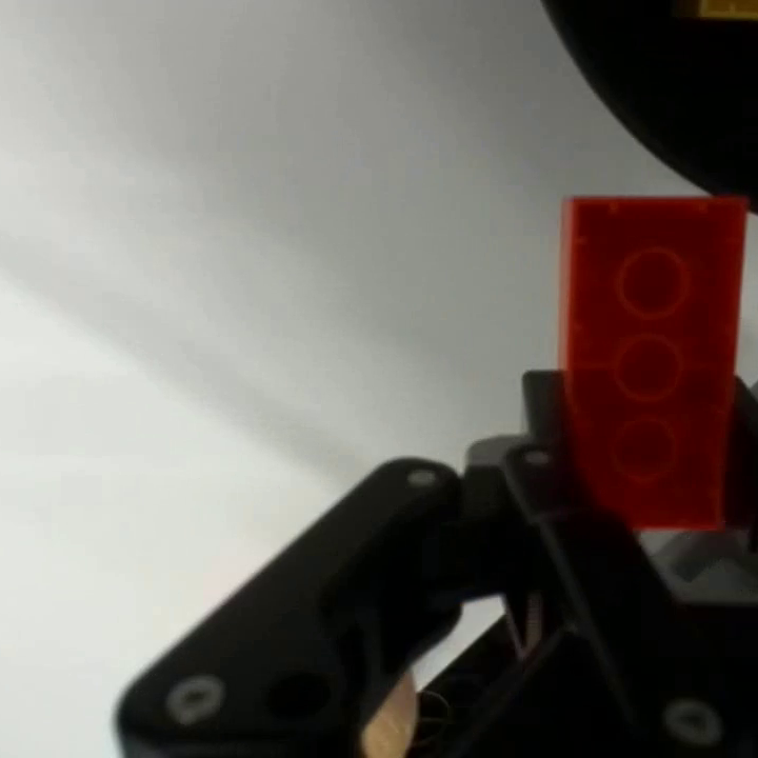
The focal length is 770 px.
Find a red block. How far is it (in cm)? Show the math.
Position in the image: (651, 245)
Opposite edges: (649, 528), (655, 198)
Size in the image = sqrt((655 - 649)^2 + (528 - 198)^2) = 330 px
True size ≈ 6.1 cm
Depth = focal length * true size / size in the image = 770 * 6.1 / 330 = 14.2 cm
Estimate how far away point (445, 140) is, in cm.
20.6
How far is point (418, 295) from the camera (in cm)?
22.6
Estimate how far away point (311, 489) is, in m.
0.25
